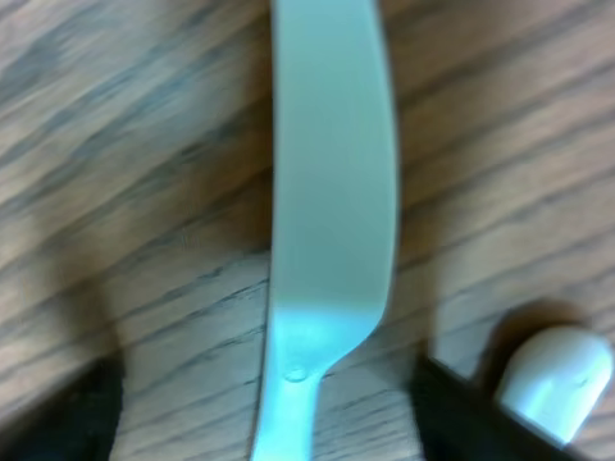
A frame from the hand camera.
Question: How far would the fingers have to move in a straight line to touch the white plastic utensil at (336,151)? No need to be exact.
Answer: about 0.06 m

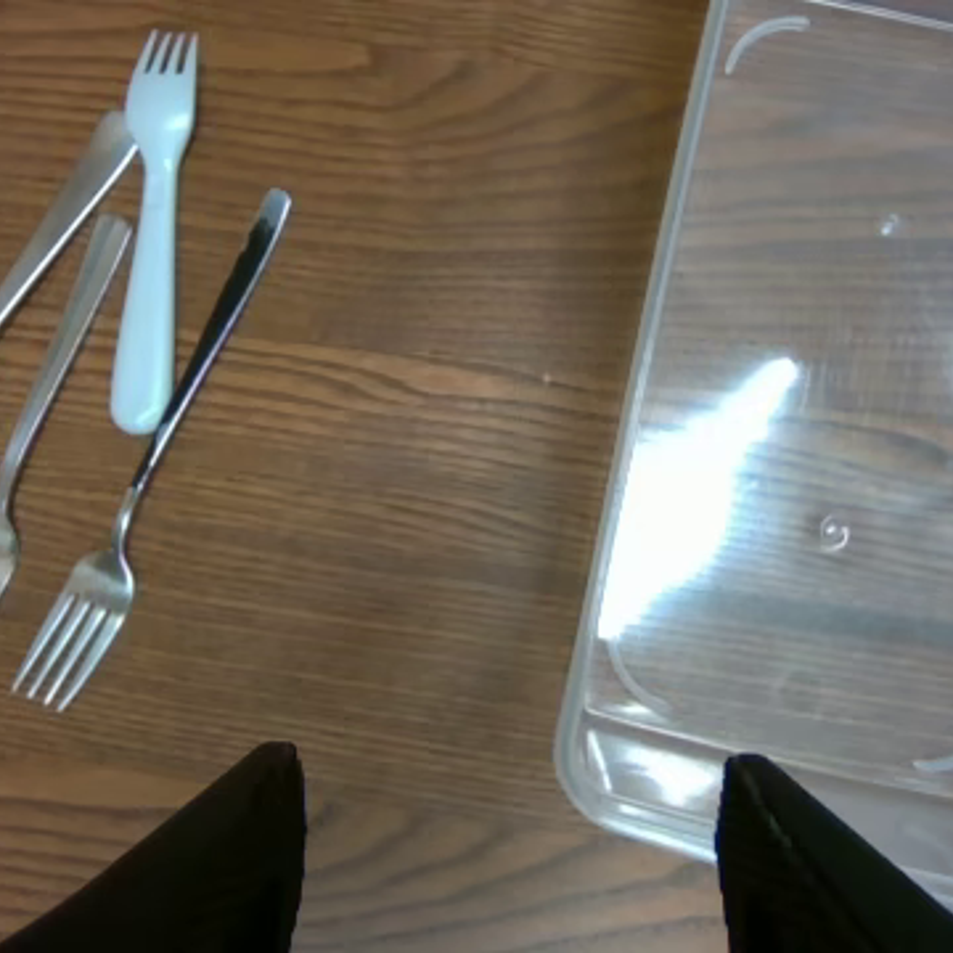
Question: How far would the fingers have to move in a straight line to touch the white plastic utensil at (162,78)? No need to be exact.
Answer: about 0.32 m

